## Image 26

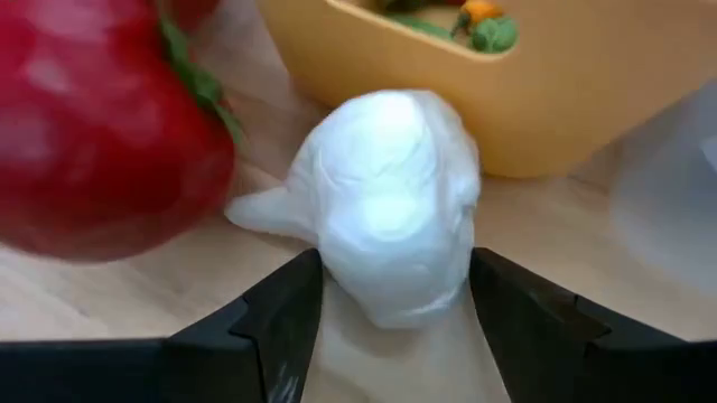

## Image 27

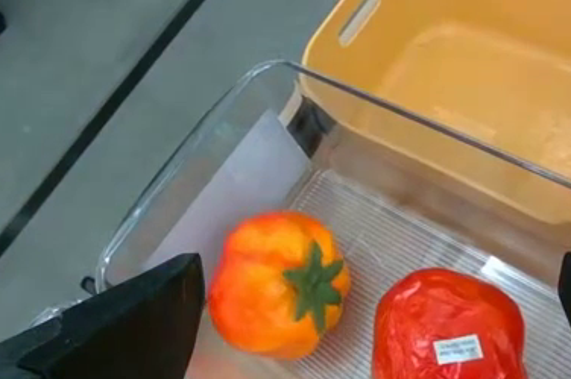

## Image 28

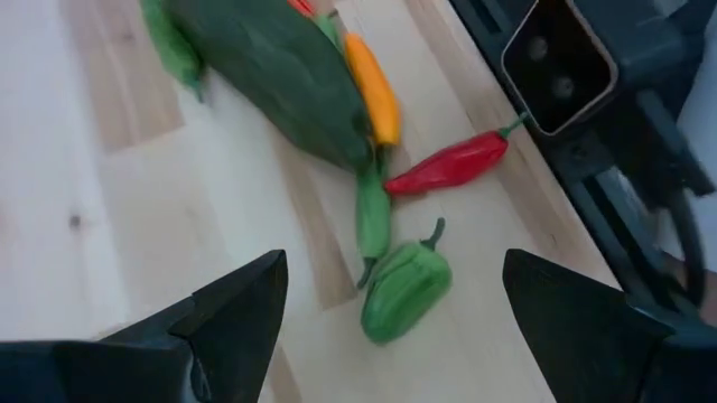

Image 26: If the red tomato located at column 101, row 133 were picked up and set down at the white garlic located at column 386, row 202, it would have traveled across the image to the right.
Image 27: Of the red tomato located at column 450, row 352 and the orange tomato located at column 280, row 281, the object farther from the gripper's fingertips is the orange tomato.
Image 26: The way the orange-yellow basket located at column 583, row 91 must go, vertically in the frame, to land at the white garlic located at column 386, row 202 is down.
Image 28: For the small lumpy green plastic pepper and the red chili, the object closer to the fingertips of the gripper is the small lumpy green plastic pepper.
